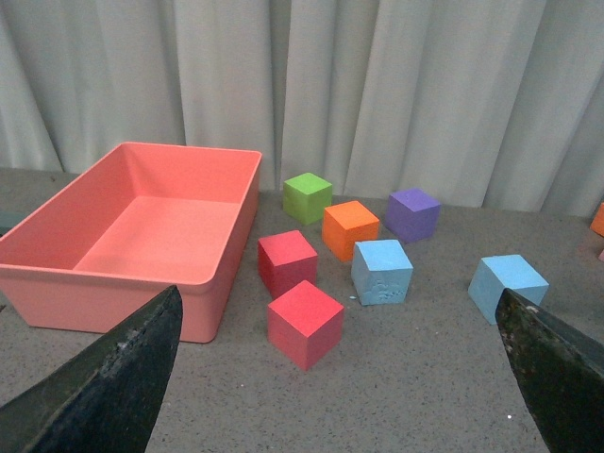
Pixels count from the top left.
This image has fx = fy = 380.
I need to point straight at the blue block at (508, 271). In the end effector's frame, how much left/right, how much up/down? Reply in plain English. The gripper should go 24.9 centimetres right and 20.6 centimetres down.
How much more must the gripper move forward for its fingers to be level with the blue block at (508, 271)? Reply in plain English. Estimated 30.2 centimetres.
